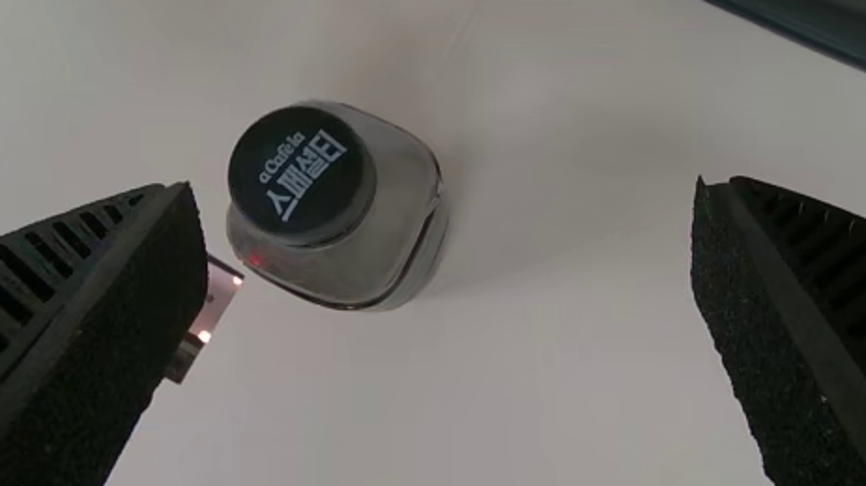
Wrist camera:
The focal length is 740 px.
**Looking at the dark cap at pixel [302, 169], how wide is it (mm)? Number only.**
42

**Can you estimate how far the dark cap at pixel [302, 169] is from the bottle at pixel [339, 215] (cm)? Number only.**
1.7

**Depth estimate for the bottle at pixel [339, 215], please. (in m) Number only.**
0.207

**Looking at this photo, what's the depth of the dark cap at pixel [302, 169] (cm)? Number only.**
20.9

